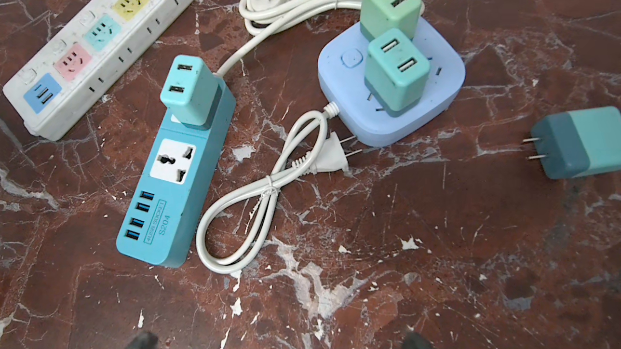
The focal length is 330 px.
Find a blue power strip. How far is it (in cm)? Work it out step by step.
Location: (181, 169)
Edge pixels: (148, 157), (210, 181)
Apparent span = sqrt((210 - 148)**2 + (181 - 157)**2) = 66 px
True span ~ 5.7 cm
Depth = focal length * true span / apparent span = 330 * 5.7 / 66 = 28.5 cm
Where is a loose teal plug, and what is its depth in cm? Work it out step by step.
Location: (584, 143)
Edge pixels: (580, 110), (591, 175)
Apparent span = sqrt((591 - 580)**2 + (175 - 110)**2) = 66 px
True span ~ 4.3 cm
Depth = focal length * true span / apparent span = 330 * 4.3 / 66 = 21.5 cm
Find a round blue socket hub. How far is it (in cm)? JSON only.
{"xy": [439, 90], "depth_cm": 25.4}
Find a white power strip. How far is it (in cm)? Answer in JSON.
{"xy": [123, 20], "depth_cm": 34.7}
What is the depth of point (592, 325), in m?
0.214
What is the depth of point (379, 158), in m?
0.277
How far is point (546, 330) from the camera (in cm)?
21.8
